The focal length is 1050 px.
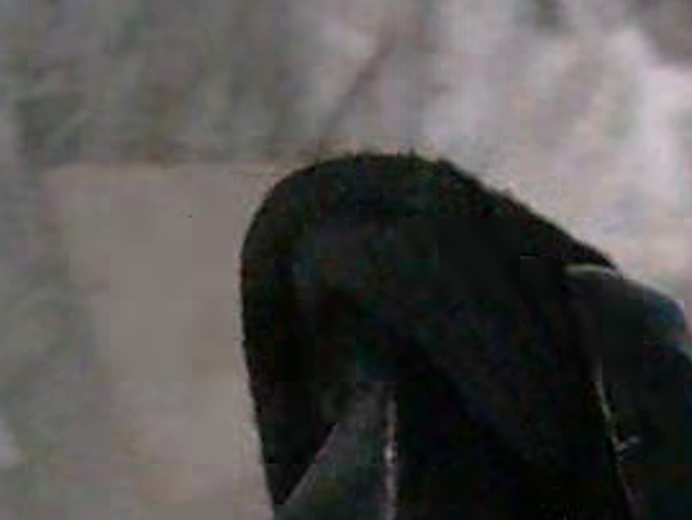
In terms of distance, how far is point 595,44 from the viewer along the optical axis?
3.002 ft

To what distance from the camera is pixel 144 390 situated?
0.864 meters

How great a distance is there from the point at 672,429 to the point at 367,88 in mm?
911

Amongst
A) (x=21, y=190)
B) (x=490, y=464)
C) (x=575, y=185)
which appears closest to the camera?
(x=490, y=464)

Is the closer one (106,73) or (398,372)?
(398,372)

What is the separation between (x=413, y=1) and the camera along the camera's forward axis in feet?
3.283

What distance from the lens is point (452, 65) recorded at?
0.947m

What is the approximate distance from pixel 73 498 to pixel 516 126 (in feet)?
1.555

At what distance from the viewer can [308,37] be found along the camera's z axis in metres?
1.013

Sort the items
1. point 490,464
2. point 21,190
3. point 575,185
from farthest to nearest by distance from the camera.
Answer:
1. point 21,190
2. point 575,185
3. point 490,464

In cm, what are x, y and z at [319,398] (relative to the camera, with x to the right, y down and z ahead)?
(-0.2, 1.1, 8.2)

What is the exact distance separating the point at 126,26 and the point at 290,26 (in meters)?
0.183

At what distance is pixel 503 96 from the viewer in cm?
91.1

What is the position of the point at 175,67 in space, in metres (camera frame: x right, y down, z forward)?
(-0.165, -0.189, 1.040)

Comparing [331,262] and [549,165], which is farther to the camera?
[549,165]

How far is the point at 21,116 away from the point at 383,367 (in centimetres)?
105.1

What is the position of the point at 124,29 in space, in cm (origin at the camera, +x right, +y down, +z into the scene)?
(-22.5, -23.7, 109.1)

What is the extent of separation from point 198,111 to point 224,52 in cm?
7.5

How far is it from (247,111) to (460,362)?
0.932 meters

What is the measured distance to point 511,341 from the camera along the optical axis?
2.60 inches

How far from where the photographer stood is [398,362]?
0.070 meters

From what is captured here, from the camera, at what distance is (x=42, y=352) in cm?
90.8

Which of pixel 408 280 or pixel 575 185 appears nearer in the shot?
pixel 408 280
